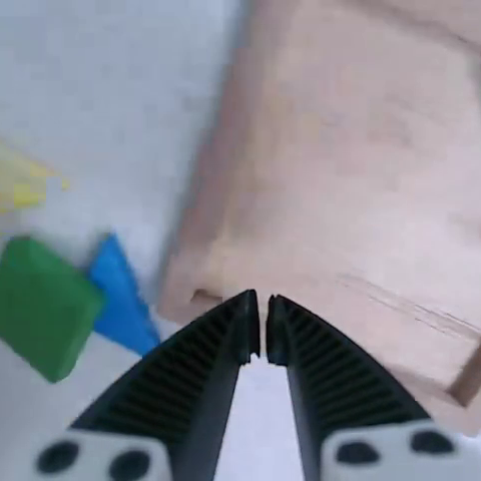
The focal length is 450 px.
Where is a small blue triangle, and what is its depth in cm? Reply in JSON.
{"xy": [121, 302], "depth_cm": 15.0}
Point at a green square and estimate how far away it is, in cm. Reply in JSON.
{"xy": [35, 306], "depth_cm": 14.5}
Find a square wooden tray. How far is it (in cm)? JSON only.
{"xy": [351, 200], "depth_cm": 14.3}
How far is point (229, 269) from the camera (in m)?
0.151
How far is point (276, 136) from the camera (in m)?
0.136
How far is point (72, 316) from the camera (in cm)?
14.3
